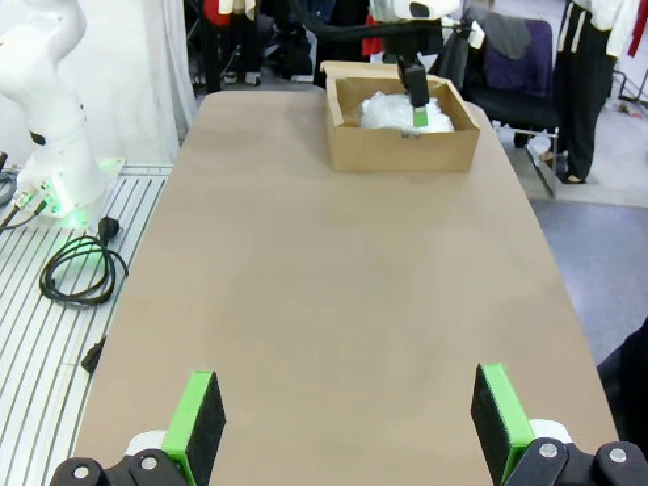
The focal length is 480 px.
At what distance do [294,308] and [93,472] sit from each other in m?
0.489

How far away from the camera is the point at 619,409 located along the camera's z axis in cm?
60.1

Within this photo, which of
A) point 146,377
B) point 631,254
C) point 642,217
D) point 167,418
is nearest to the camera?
point 167,418

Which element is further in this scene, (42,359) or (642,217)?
(642,217)

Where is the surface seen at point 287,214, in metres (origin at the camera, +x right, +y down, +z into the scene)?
(-0.053, -0.041, 0.695)

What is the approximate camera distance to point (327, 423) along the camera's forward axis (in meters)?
0.465

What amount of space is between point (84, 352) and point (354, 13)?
60.76 inches

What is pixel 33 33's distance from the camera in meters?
0.614

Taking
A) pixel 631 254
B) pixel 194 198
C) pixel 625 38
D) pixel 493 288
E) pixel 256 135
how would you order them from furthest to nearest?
pixel 631 254
pixel 625 38
pixel 256 135
pixel 194 198
pixel 493 288

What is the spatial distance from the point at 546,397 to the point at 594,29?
2099 millimetres

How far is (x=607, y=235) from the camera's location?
2074 mm

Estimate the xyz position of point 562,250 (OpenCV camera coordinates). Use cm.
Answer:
(107.9, 3.2, 198.7)

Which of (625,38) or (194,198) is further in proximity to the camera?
(625,38)

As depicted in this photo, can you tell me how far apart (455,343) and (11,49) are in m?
0.778

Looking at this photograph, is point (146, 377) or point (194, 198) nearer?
point (146, 377)

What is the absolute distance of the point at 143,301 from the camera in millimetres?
570

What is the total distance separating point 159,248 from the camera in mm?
638

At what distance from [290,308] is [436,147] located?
37.2cm

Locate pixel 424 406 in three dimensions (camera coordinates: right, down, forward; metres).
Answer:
(0.105, 0.173, 0.479)

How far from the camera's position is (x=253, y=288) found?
59.4cm

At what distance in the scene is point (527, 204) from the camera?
0.741 meters

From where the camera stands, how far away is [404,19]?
61.3cm

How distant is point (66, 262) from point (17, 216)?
0.634 feet
